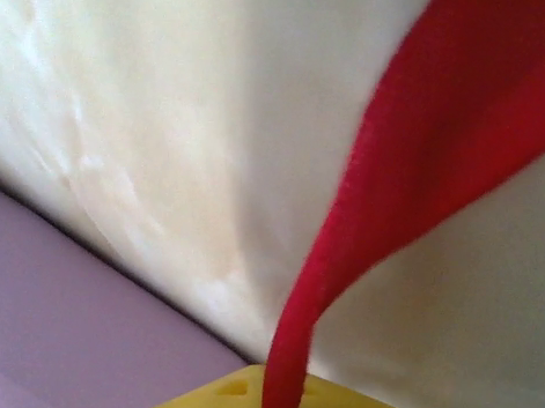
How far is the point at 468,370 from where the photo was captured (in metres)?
0.067

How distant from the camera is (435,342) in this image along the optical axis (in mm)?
67

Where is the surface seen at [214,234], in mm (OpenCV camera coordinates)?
(-11, 6, 88)

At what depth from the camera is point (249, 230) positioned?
7.9 centimetres

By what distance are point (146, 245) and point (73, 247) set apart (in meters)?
0.045

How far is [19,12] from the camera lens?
78 millimetres

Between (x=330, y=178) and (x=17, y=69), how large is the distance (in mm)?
74

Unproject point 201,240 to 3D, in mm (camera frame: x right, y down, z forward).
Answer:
(-15, 8, 94)

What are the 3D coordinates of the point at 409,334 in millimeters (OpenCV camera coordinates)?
(21, 20, 70)

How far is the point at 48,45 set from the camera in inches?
3.12

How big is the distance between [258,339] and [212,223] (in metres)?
0.041

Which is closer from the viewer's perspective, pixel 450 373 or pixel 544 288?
pixel 544 288

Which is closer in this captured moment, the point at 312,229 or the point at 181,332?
the point at 312,229

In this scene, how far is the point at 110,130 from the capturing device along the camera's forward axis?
86 mm

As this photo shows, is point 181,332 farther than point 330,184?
Yes

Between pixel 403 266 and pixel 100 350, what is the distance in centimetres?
9.7

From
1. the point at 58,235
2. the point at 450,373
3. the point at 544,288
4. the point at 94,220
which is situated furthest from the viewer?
the point at 58,235

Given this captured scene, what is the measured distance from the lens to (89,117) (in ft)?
0.288

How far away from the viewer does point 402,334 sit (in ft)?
0.233

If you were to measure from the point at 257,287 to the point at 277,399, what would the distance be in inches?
1.26

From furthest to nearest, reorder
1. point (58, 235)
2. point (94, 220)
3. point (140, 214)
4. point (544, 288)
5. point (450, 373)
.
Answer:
point (58, 235)
point (94, 220)
point (140, 214)
point (450, 373)
point (544, 288)

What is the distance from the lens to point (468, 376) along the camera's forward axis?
6.8cm

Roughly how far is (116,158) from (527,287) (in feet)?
0.248
